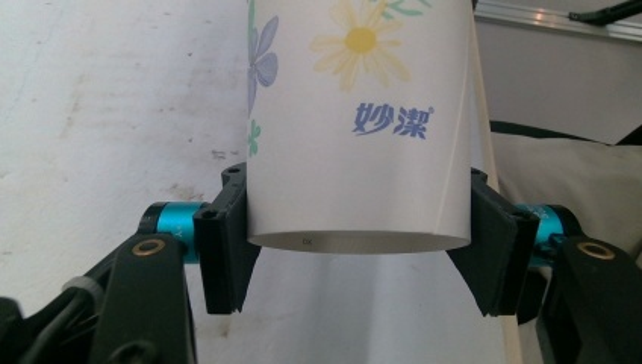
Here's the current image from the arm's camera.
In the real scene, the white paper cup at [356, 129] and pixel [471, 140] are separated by 174 millimetres, point to point.
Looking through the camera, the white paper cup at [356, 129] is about 61 millimetres away.
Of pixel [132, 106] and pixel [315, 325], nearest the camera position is pixel [315, 325].
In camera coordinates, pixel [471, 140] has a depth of 209 millimetres.
